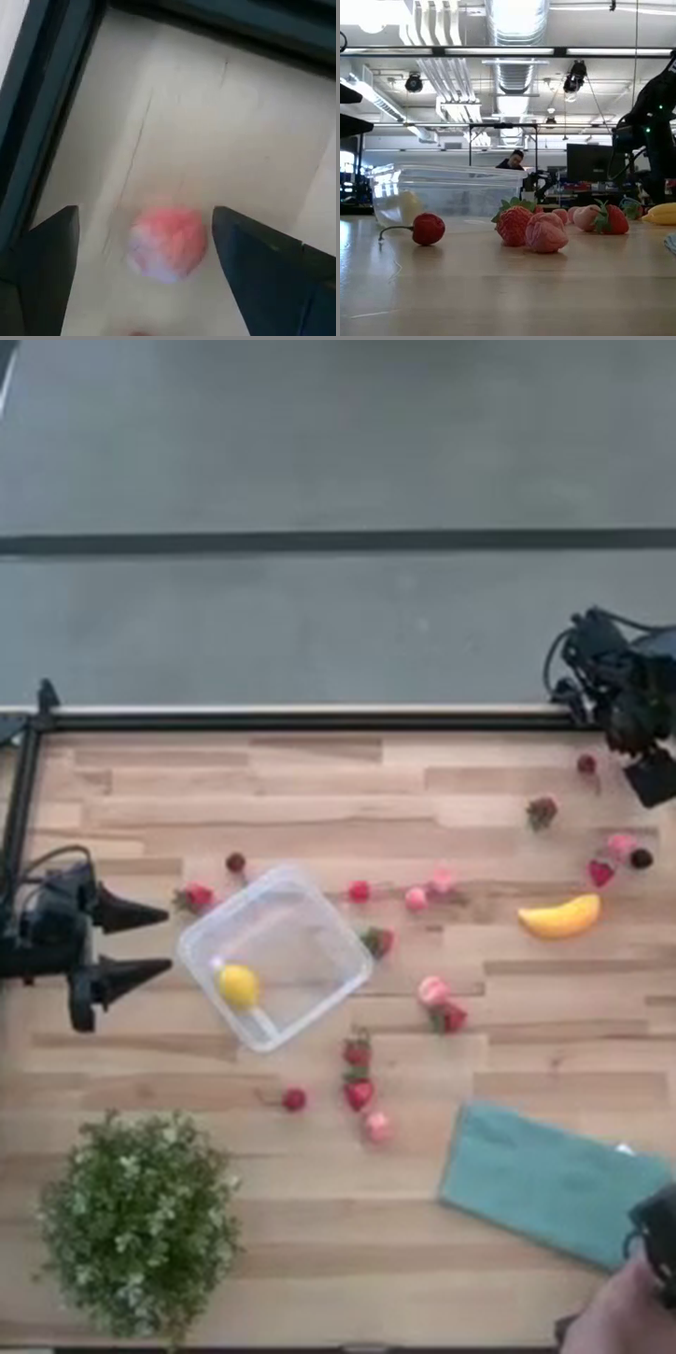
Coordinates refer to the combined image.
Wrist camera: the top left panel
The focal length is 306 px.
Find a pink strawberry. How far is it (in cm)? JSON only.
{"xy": [169, 242], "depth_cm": 11.4}
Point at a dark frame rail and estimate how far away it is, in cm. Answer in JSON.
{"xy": [29, 112], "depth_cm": 10.1}
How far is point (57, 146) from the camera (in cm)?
12.0
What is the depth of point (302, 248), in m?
0.07
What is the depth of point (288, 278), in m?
0.07
